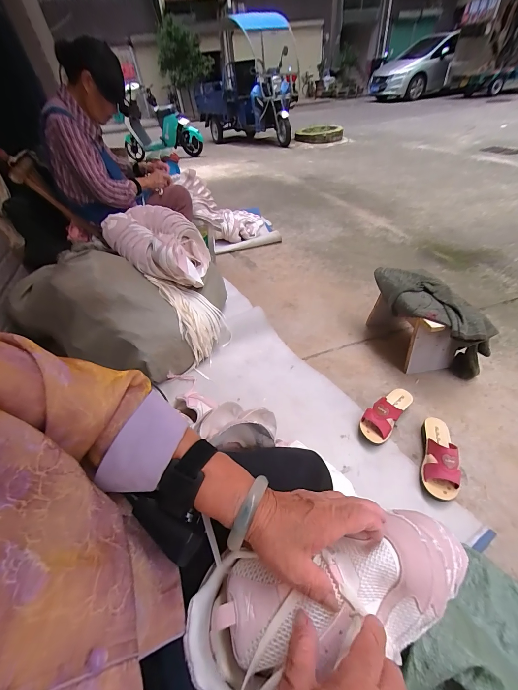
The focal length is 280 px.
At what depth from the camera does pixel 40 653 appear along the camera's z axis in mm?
145

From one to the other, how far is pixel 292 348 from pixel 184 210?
2.611 feet

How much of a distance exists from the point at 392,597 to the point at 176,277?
988 mm

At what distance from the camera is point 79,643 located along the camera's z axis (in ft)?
0.52

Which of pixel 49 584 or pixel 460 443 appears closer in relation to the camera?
pixel 49 584

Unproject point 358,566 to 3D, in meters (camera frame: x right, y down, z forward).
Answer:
(0.093, 0.206, 0.260)

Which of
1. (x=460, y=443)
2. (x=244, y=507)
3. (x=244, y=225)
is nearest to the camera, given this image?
(x=244, y=507)

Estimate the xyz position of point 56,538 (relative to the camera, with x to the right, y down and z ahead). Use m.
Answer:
(-0.140, 0.133, 0.192)

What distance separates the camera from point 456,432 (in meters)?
0.81

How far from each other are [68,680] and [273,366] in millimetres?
899

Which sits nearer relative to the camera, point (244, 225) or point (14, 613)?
point (14, 613)

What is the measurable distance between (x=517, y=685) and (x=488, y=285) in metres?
1.47

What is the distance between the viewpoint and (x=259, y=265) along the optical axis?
163.1 centimetres

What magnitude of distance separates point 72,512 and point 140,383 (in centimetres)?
12.5

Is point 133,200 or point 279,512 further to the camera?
point 133,200

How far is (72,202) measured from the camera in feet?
3.73

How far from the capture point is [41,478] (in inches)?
7.50

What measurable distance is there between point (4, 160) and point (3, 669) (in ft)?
9.24

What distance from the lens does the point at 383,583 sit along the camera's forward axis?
255 mm

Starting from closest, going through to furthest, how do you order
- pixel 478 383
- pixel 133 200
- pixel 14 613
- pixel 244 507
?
1. pixel 14 613
2. pixel 244 507
3. pixel 478 383
4. pixel 133 200

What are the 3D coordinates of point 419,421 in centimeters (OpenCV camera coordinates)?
(49.1, 23.2, 85.1)

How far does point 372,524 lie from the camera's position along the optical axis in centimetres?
25.6

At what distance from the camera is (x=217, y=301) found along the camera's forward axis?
1240mm
